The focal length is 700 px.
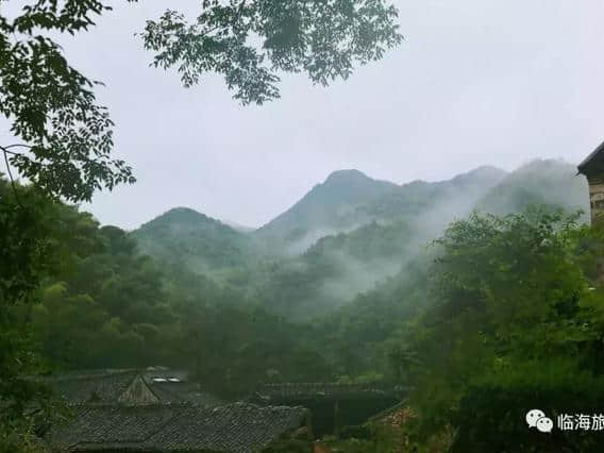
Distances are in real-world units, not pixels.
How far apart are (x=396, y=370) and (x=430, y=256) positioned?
4007cm

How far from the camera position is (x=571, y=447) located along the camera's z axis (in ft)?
12.0

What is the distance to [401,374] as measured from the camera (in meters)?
5.10

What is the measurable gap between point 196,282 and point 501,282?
47.5 meters

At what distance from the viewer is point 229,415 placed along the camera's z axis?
20.8 m

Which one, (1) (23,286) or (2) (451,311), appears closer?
(1) (23,286)

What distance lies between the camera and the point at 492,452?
382 cm

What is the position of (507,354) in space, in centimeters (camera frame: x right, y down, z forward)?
(194, 121, 654)

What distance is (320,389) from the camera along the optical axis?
29.0 m

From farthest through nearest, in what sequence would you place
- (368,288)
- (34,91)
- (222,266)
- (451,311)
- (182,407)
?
(222,266), (368,288), (182,407), (451,311), (34,91)

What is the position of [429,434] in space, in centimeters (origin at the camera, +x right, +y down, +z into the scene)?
(78, 128, 428)

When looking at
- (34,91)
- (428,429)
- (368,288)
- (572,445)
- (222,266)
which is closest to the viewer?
(572,445)

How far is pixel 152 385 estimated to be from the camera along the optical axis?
1170 inches

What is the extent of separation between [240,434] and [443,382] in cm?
1653

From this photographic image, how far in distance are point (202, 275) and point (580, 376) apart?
171ft

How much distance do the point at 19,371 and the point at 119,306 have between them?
107 feet

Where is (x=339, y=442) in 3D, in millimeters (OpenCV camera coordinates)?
(253, 1453, 4666)

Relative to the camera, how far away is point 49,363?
279 inches

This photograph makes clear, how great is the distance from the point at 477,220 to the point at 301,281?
1339 inches

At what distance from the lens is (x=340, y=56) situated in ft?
33.1

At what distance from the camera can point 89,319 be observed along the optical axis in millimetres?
35333

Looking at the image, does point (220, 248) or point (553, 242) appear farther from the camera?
point (220, 248)

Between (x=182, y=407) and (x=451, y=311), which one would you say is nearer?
(x=451, y=311)
